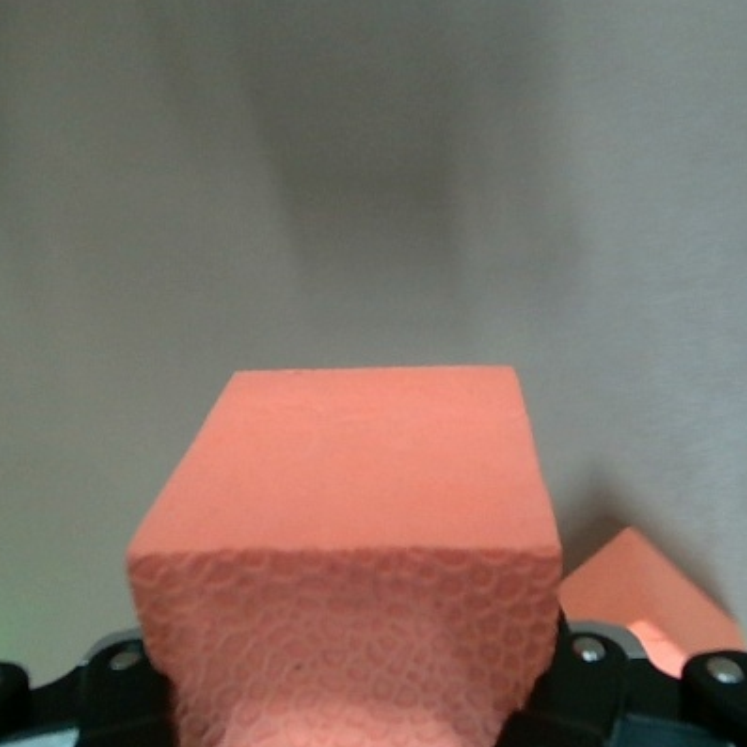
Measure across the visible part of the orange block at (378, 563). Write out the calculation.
Real size ≈ 5.7 cm
Opposite edges: (128, 563), (559, 563)
Size in the image = 559 - 128 = 431 px
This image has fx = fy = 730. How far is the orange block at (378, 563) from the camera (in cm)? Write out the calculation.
Distance from the camera = focal length * real size / size in the image = 730 * 5.7 / 431 = 9.7 cm
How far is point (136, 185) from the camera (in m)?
0.299
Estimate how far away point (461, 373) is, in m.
0.148
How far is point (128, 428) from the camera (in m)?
0.329
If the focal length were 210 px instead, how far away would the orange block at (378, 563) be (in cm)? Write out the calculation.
Distance from the camera = focal length * real size / size in the image = 210 * 5.7 / 431 = 2.8 cm
